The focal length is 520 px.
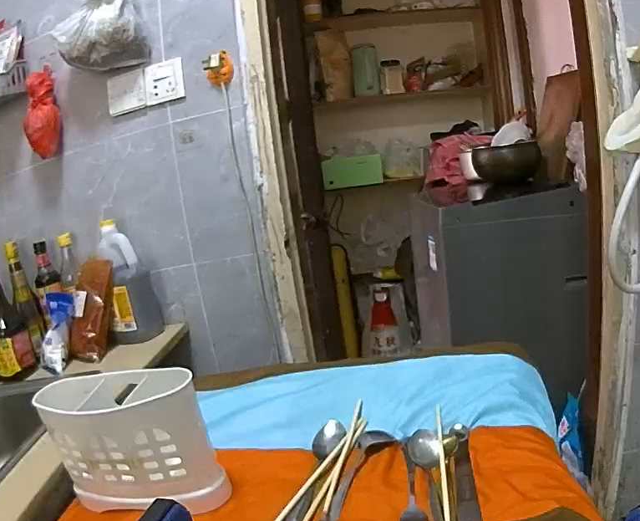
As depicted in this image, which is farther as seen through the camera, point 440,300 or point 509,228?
point 440,300

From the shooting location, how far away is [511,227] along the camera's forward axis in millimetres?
1339

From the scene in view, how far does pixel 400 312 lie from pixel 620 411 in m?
1.123

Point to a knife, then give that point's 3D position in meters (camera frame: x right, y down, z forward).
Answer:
(468, 486), at (0.132, 0.203, 0.419)

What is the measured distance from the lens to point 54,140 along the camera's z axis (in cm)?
99.2

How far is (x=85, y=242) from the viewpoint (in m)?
1.074

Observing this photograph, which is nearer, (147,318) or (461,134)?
(147,318)

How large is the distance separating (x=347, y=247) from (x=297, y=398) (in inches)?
66.52

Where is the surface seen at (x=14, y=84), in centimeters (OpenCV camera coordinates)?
(-68.0, -41.3, 94.5)

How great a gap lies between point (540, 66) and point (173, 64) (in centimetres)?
141.5

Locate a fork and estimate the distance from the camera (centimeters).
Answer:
[413,519], 38.3 centimeters

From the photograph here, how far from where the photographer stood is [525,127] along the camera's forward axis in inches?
58.13

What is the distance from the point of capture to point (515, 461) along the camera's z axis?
441 millimetres

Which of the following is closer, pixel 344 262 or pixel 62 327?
pixel 62 327

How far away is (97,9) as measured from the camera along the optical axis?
0.893 m

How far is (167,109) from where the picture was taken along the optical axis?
1002 mm

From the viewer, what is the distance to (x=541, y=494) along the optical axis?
0.385 m

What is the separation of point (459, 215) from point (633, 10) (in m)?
0.706

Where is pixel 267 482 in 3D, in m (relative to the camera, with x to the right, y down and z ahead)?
(-0.057, 0.217, 0.475)
